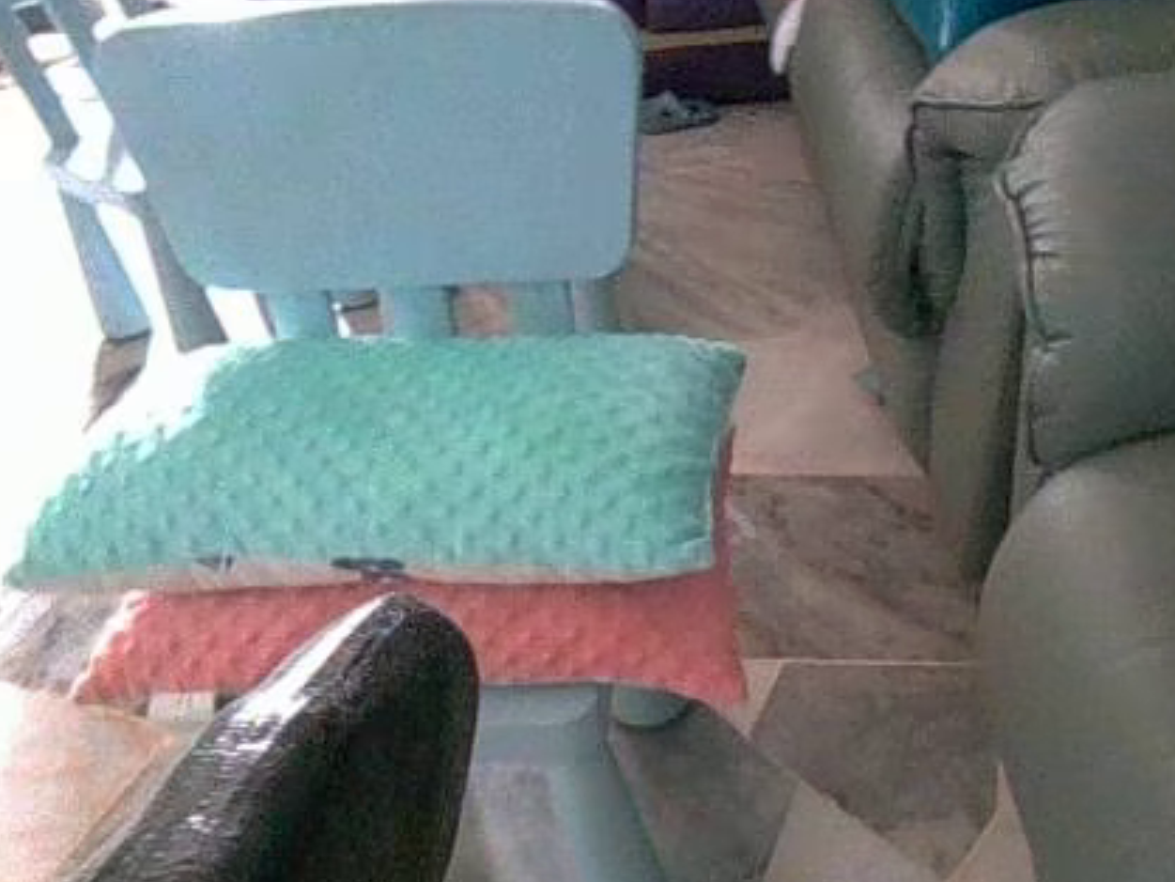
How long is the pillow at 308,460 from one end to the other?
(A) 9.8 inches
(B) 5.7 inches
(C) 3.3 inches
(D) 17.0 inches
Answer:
(D)
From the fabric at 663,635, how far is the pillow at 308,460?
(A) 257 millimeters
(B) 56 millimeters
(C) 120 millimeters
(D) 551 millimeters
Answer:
(A)
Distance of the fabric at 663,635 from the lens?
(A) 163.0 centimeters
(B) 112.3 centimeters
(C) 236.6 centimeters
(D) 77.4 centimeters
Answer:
(D)
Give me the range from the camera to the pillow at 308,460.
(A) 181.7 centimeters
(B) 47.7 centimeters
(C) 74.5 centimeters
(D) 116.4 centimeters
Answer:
(C)
